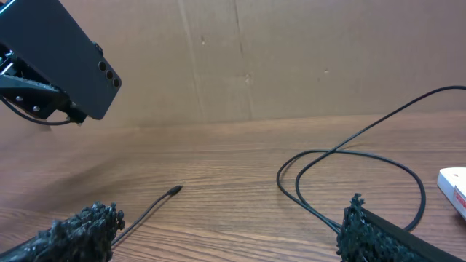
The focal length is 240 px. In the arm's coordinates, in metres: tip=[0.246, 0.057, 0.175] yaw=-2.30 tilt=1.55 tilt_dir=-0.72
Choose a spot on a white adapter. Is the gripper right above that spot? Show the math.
White adapter: pixel (452, 175)
Where the gripper would land: below the picture
Gap right in the picture: about 0.265 m
Gap up in the picture: about 0.183 m
Picture right, in the arm's axes = (cos(yaw), sin(yaw)) = (cos(-2.30), sin(-2.30)) = (-0.666, -0.746)
Picture up, in the arm's axes = (-sin(yaw), cos(yaw)) = (0.746, -0.666)
Move = gap right * picture right + gap up * picture up = 0.265 * (-0.666, -0.746) + 0.183 * (0.746, -0.666) = (-0.040, -0.320) m
Target = tip + move = (0.246, 0.057) + (-0.040, -0.320) = (0.206, -0.263) m
Length of the move = sqrt((-0.040)^2 + (-0.320)^2) = 0.322 m
Lined up (within 0.02 m)? 0.322 >= 0.02, so no
